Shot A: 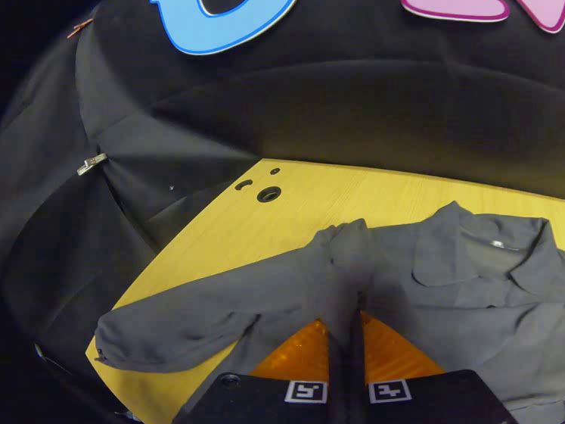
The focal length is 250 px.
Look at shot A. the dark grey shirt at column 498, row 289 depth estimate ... 18.6cm
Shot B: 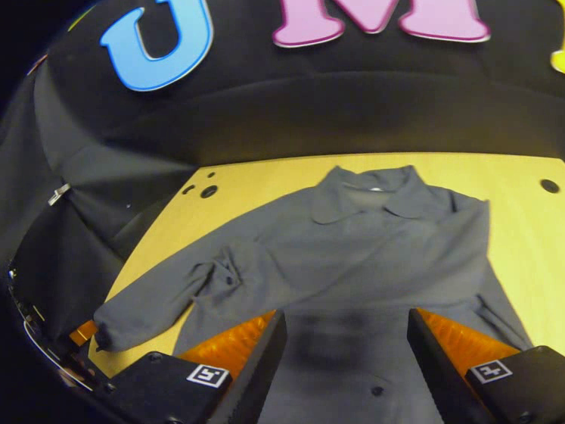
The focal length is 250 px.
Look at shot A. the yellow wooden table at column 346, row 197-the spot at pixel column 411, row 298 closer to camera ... the spot at pixel column 411, row 298
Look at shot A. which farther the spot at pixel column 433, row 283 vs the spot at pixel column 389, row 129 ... the spot at pixel column 389, row 129
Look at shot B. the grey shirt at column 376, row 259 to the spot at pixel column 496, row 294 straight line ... 18.7cm
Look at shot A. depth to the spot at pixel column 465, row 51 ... 15.5cm
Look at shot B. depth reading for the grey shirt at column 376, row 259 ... 32.9cm
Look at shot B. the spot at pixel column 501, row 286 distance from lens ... 21.2cm
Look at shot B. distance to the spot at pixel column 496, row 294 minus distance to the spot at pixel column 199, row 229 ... -33.5cm
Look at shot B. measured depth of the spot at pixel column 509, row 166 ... 37.9cm
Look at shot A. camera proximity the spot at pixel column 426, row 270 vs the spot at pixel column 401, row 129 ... the spot at pixel column 426, row 270
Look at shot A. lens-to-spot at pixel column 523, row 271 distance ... 17.9cm
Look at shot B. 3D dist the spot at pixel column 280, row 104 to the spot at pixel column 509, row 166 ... 56.4cm
